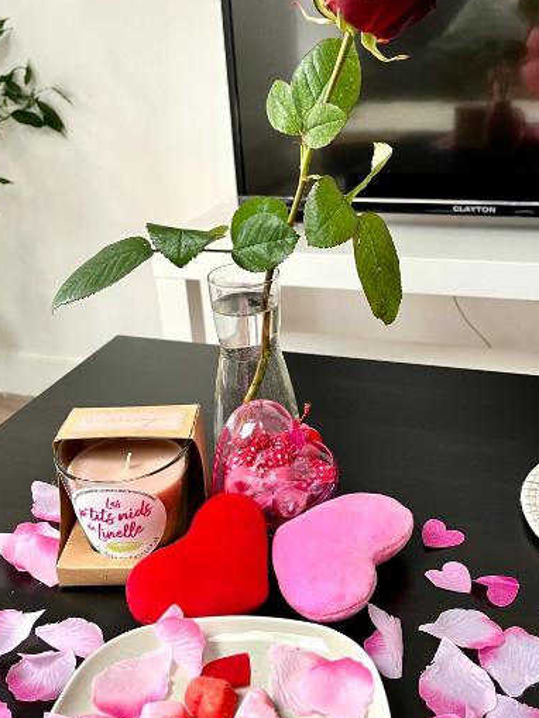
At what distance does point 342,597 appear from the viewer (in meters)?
0.70

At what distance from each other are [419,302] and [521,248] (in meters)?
0.40

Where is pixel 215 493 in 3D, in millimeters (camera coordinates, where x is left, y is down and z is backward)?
(52, 128, -847)

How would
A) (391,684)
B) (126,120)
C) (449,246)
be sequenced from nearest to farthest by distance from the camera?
(391,684)
(449,246)
(126,120)

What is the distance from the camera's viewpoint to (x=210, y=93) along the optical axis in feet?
7.11

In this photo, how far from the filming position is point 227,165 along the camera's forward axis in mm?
2232

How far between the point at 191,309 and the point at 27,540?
1300mm

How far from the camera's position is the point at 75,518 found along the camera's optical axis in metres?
0.83

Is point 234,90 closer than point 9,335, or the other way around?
point 234,90

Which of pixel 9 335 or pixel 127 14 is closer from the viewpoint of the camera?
pixel 127 14

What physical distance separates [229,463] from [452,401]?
13.7 inches

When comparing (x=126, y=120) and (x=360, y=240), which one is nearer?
(x=360, y=240)

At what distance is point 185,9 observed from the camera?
2.11 meters

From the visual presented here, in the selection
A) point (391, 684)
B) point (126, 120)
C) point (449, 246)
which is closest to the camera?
point (391, 684)

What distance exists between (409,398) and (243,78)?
3.91 feet

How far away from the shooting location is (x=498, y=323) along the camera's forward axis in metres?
2.15

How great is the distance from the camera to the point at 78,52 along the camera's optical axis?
88.4 inches

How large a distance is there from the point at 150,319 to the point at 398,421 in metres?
1.57

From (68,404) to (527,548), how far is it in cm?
58

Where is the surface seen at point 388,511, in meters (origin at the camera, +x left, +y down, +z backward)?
(-0.11, 0.14, -0.78)

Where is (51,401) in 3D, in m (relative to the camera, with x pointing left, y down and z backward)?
(0.27, 0.05, -1.11)

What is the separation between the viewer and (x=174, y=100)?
7.25 ft

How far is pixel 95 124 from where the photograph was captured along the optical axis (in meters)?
2.32
